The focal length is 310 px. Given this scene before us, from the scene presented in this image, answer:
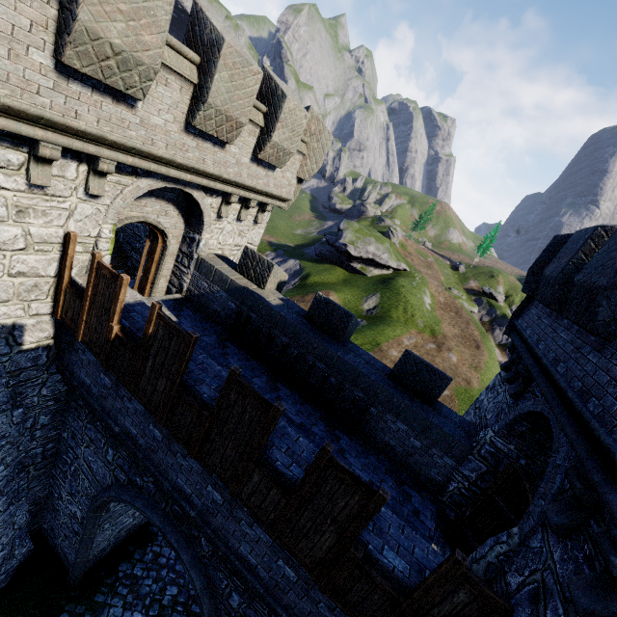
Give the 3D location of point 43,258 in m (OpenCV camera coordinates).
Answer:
(-5.78, -1.08, 6.74)

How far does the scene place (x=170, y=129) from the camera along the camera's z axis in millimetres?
6918

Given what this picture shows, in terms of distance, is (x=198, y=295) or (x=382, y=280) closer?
(x=198, y=295)

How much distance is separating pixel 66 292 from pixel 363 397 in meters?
7.71

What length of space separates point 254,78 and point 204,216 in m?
4.01

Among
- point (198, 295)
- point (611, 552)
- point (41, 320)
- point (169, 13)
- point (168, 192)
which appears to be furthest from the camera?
point (198, 295)

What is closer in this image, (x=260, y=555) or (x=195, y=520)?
(x=260, y=555)

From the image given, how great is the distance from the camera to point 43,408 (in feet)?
29.1

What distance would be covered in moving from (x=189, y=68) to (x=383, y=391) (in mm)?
8658

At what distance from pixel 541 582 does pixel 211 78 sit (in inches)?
387

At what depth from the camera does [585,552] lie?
129 inches

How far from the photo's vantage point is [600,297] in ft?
14.0

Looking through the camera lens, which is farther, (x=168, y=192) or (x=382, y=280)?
(x=382, y=280)

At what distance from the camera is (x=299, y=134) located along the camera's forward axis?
974 cm

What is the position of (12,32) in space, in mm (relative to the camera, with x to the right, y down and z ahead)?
(-4197, -3910, 4367)

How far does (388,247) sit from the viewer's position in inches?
2021

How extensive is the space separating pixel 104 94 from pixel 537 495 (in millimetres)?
9649

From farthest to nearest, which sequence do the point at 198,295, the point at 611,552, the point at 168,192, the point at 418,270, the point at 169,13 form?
1. the point at 418,270
2. the point at 198,295
3. the point at 168,192
4. the point at 169,13
5. the point at 611,552

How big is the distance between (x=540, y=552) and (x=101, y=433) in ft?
32.7

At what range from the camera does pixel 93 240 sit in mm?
7379

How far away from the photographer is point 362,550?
4535 millimetres

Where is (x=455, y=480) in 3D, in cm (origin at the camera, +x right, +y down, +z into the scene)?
(358, 419, 752)

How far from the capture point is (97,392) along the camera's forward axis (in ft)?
24.8
